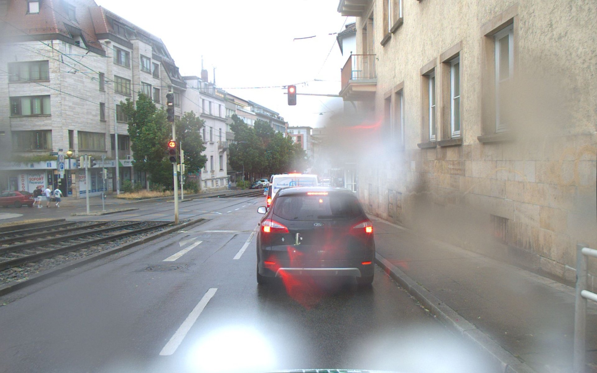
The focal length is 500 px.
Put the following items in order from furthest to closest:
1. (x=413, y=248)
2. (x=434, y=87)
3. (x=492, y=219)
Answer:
(x=434, y=87), (x=413, y=248), (x=492, y=219)

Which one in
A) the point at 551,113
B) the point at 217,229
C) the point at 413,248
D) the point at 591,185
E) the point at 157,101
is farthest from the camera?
the point at 157,101

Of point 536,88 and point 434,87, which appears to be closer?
point 536,88

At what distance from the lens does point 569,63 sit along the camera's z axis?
21.3 ft

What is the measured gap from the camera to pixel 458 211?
432 inches

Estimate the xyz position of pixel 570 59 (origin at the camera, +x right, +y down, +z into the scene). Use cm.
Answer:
(345, -153, 650)

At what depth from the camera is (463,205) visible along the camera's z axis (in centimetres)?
1063

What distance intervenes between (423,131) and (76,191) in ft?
146

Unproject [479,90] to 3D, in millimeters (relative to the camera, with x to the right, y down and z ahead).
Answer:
(3359, -1694, 9559)

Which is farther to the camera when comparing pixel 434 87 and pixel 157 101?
pixel 157 101

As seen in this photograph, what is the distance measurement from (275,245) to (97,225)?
17480 mm

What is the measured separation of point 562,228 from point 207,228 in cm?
1293

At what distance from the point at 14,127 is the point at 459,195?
49.7 meters

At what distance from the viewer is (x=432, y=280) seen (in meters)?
7.25

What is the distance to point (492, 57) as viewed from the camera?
9157 mm

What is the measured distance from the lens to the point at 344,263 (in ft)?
22.6

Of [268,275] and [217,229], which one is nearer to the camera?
[268,275]

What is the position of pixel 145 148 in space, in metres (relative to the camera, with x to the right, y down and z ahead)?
(-16.87, -3.59, 53.79)

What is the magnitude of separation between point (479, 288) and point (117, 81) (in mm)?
57272

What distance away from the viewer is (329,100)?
2627 centimetres

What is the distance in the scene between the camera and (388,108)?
18.7m

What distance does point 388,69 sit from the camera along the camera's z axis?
716 inches

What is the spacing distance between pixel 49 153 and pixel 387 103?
40607mm
